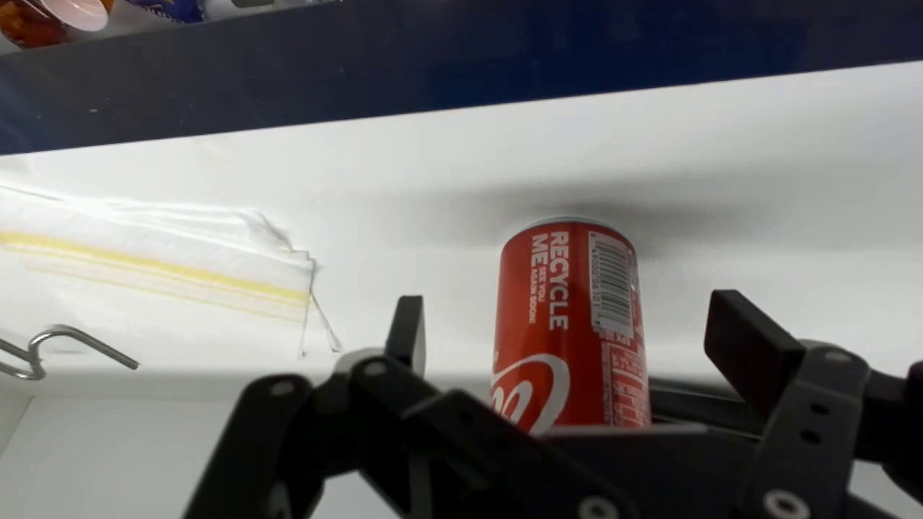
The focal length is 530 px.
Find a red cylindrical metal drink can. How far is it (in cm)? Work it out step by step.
Position in the image: (570, 316)
Edge pixels: (495, 328), (642, 323)
Size in the image = sqrt((642 - 495)^2 + (328 - 323)^2) = 147 px
Real size: about 5.3 cm
Depth = focal length * real size / size in the image = 530 * 5.3 / 147 = 19.1 cm
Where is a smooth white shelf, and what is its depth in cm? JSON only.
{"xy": [404, 174], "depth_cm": 19.4}
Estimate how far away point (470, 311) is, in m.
0.287
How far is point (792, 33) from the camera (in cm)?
15.2
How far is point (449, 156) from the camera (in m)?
0.184
